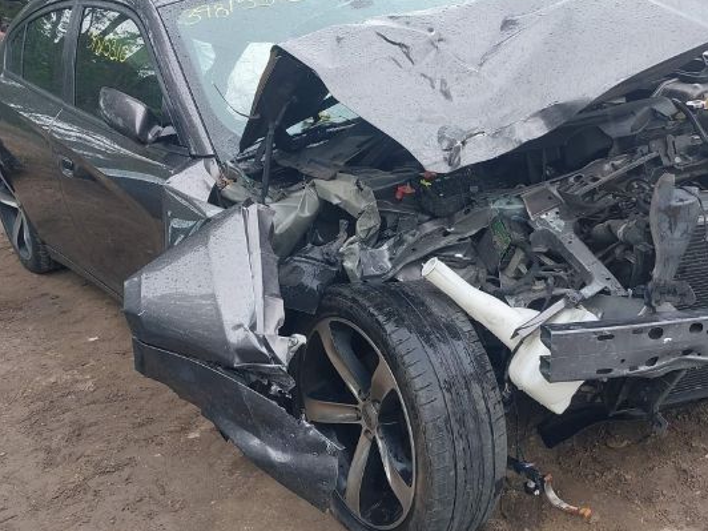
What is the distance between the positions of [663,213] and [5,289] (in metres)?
4.66

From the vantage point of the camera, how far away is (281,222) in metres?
3.08

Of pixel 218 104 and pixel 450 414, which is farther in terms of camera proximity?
pixel 218 104

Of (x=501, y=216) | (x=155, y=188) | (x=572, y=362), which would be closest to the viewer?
(x=572, y=362)

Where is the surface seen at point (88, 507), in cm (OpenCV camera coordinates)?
(-101, 93, 350)

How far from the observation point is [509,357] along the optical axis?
283 cm

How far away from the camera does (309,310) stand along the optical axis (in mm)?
2984

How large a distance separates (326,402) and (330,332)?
270mm

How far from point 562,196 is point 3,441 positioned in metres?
2.76

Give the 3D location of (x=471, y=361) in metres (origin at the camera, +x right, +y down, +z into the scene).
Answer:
(0.35, 0.28, 2.62)

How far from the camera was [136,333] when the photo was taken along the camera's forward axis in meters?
3.06

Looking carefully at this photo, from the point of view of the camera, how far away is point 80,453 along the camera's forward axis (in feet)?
12.8

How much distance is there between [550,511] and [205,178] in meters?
1.69

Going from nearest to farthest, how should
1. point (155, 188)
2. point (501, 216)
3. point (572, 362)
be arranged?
point (572, 362) → point (501, 216) → point (155, 188)

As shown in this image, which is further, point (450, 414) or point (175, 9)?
point (175, 9)

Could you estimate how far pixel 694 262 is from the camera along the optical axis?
8.45 ft

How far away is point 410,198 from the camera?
3.09 m

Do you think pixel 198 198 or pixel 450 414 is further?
pixel 198 198

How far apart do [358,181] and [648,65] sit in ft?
3.32

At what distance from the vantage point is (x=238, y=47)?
3703 millimetres

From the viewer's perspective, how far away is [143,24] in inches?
149

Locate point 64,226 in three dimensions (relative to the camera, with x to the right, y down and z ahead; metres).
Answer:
(-1.49, -0.20, 4.72)

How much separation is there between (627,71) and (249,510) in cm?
201
